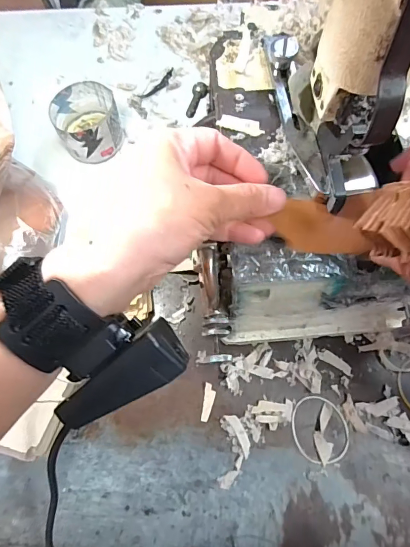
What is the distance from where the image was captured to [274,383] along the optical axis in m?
0.358

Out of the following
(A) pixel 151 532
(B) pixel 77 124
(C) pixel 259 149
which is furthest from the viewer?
(B) pixel 77 124

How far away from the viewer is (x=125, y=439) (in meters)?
0.343

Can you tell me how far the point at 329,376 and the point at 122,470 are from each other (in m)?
0.199

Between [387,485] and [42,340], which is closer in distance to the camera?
[42,340]

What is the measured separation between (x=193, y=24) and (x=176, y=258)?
444 mm

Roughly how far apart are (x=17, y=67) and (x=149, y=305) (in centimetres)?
36.2

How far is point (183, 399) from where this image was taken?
35.4cm

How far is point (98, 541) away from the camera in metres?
0.319

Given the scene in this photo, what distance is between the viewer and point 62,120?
1.402ft

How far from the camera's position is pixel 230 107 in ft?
0.953

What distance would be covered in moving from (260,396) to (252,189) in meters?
0.206

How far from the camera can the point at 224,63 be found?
30.6 centimetres

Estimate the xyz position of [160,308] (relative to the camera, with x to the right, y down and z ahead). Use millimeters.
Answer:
(-43, 34, 386)

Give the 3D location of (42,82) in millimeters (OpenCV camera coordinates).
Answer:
(-201, -236, 484)

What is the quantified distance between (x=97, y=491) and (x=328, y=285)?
0.254 meters

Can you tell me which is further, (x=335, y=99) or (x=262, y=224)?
(x=262, y=224)

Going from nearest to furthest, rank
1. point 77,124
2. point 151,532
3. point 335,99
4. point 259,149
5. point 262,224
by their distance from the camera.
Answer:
1. point 335,99
2. point 262,224
3. point 259,149
4. point 151,532
5. point 77,124

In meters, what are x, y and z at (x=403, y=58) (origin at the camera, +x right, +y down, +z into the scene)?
(0.084, -0.091, 0.165)

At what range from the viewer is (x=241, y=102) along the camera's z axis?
0.292 m

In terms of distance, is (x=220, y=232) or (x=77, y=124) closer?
(x=220, y=232)

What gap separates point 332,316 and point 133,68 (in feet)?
1.263

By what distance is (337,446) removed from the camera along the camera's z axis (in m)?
0.337
